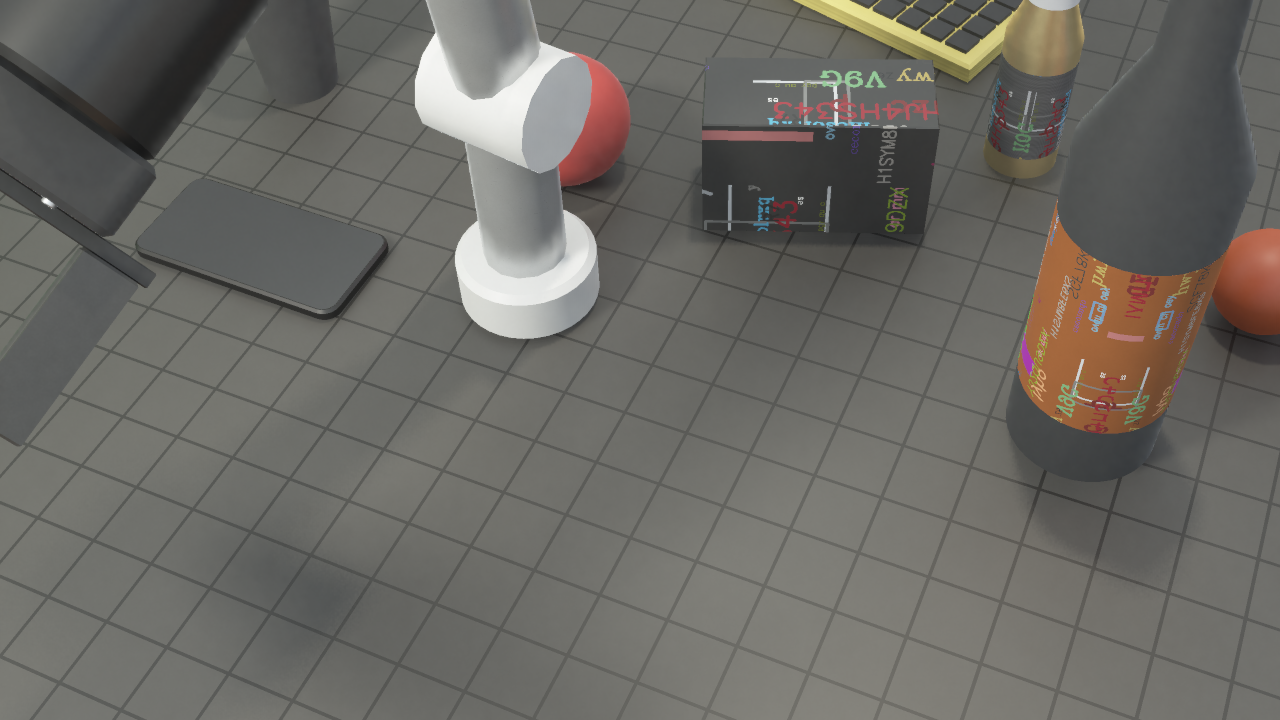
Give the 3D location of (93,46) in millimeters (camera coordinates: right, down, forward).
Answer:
(-165, -94, 444)

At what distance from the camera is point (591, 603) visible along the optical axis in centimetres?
70.6

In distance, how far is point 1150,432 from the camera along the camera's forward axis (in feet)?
2.371

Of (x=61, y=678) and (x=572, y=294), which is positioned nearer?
(x=61, y=678)

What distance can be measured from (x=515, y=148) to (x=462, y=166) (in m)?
0.214

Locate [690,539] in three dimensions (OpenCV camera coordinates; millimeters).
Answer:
(25, 89, 728)

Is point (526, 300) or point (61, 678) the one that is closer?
point (61, 678)

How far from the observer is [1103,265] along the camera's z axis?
0.634 m

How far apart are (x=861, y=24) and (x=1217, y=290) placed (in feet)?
1.022

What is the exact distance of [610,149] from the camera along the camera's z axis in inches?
33.90

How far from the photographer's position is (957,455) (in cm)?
75.5

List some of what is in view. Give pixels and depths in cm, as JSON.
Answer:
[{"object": "phone", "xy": [263, 248], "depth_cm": 86.0}]

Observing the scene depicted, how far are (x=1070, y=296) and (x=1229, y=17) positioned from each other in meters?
0.149

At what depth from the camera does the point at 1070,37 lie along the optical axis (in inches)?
32.05

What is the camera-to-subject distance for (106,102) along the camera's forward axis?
44.9 cm

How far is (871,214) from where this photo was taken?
0.849 metres

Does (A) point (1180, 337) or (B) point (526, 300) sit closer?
(A) point (1180, 337)

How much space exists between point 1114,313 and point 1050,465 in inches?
4.66
